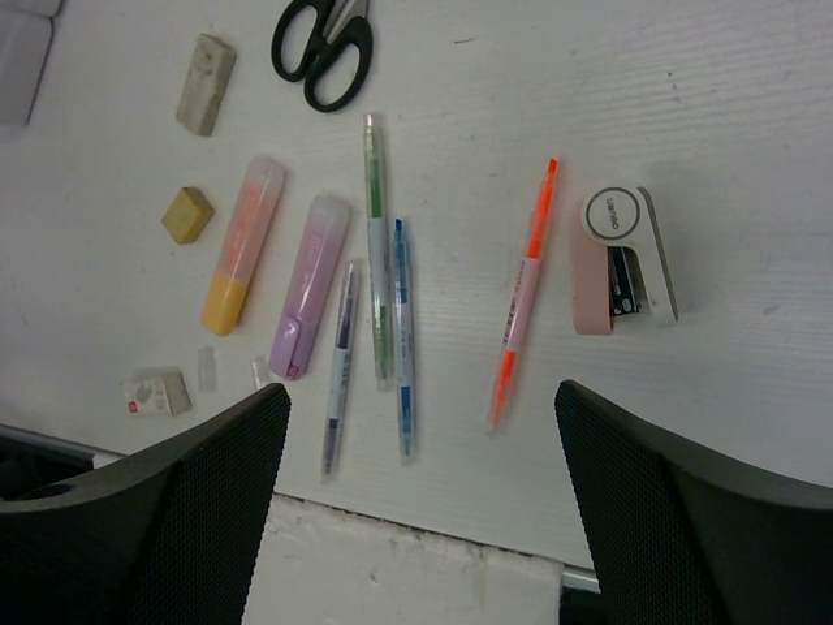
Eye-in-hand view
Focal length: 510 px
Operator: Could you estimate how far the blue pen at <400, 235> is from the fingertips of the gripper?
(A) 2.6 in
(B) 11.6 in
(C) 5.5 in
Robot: C
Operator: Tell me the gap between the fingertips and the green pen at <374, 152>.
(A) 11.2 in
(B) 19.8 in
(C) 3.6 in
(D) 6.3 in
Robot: D
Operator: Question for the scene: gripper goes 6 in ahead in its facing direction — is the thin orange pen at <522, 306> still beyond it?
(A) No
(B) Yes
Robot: A
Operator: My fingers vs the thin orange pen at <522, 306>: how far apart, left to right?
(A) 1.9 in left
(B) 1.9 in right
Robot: B
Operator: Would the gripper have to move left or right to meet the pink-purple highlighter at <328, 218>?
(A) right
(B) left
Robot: B
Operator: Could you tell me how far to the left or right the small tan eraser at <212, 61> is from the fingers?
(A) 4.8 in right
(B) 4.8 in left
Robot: B
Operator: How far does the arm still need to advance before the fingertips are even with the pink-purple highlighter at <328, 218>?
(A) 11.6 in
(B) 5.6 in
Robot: B
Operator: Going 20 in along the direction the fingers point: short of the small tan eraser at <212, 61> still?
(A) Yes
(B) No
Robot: B
